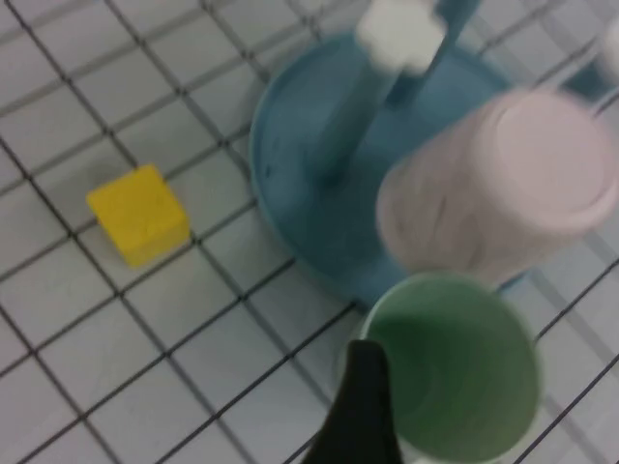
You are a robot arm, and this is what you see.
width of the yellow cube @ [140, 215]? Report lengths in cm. 4.0
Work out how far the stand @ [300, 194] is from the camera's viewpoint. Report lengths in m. 0.371
